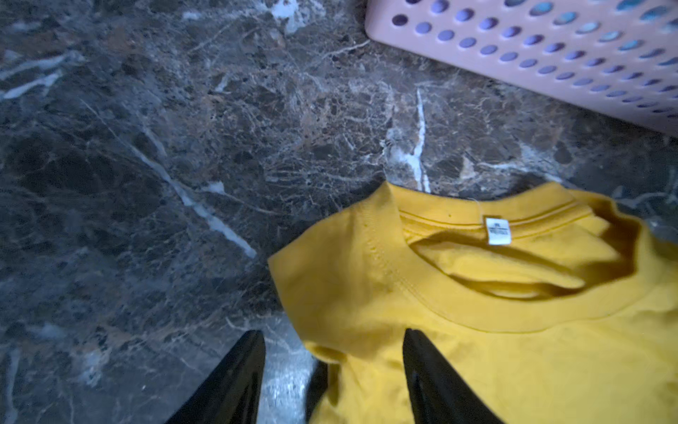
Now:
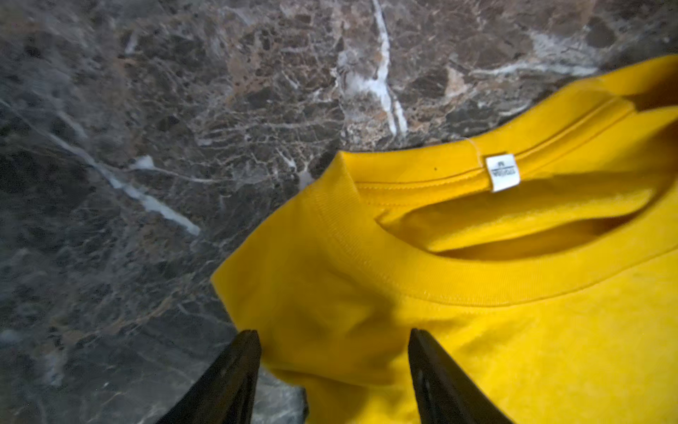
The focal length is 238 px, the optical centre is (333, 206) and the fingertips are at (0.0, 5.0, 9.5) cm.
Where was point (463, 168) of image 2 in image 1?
[469, 221]
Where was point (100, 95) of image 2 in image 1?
[186, 122]
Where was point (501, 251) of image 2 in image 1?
[490, 289]
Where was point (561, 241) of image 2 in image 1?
[529, 294]
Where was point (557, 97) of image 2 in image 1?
[542, 188]
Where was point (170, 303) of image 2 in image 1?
[218, 316]
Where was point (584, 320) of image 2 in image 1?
[532, 356]
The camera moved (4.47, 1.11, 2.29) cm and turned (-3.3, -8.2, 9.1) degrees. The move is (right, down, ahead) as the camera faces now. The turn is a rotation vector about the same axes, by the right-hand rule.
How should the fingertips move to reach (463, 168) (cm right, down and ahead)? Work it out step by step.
In image 1: (469, 221)
Lens distortion: small
With the camera's turn undone = (469, 221) rotated by (3.3, 8.2, -9.1) degrees = (518, 181)
Disparity in x = 518 - 463 = 55 px
Pixels from centre = 518 - 333 = 185 px
Depth = (focal length × move right - pixels from centre × move ahead) / disparity = (238 × 4.47 - 185 × 2.29) / 55 = (1063.86 - 423.65) / 55 = 640.21 / 55 = 11.6 cm
Right of the camera ≈ 6.4 cm
Down from the camera ≈ -1.7 cm
From the fingertips = (right, down, depth) - fingertips = (6.4, -1.7, 11.6) - (0.0, 5.0, 9.5) = (6.4, -6.7, 2.1) cm
Would closing now pinch that exact spot? no
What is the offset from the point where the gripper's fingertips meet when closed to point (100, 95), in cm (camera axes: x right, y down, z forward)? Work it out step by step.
In image 1: (186, 122)
Lens distortion: small
With the camera's turn undone = (186, 122) rotated by (3.3, 8.2, -9.1) degrees = (216, 134)
Disparity in x = 216 - 100 = 116 px
Pixels from centre = 216 - 333 = -117 px
Depth = (focal length × move right - pixels from centre × move ahead) / disparity = (238 × 4.47 - (-117) × 2.29) / 116 = (1063.86 - (-267.93)) / 116 = 1331.79 / 116 = 11.5 cm
Right of the camera ≈ -11.3 cm
Down from the camera ≈ -5.0 cm
From the fingertips = (right, down, depth) - fingertips = (-11.3, -5.0, 11.5) - (0.0, 5.0, 9.5) = (-11.3, -10.0, 2.0) cm
Would closing now pinch that exact spot? no
